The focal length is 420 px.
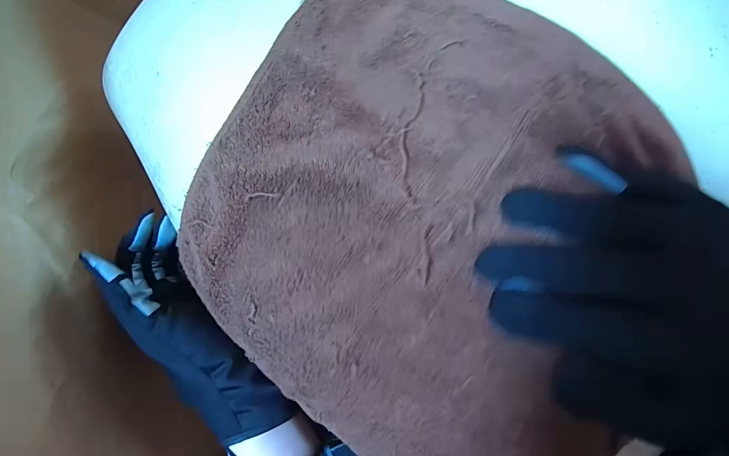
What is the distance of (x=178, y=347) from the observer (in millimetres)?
245

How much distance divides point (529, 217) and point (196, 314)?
0.686ft

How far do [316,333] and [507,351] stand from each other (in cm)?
9.9

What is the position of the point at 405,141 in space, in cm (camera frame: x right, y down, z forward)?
(2.0, -4.2, 20.3)

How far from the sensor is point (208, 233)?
23.5cm

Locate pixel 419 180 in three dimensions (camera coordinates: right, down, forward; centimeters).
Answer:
(2.6, -2.3, 20.2)

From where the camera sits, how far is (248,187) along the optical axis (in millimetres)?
220

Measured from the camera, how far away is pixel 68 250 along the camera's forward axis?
0.272 metres

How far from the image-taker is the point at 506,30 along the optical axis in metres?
0.192

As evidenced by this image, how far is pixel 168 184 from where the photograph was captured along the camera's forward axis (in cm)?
26.1

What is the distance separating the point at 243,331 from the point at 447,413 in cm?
13.0

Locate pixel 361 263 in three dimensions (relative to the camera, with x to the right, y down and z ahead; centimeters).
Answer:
(-0.1, 1.8, 20.9)

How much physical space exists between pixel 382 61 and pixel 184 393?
0.253m

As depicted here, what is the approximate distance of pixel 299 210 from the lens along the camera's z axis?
0.718ft

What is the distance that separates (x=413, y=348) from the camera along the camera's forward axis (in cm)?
20.2

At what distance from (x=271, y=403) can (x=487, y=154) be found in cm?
21.0

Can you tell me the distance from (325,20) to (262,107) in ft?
0.200

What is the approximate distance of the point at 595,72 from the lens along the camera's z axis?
17.7 cm
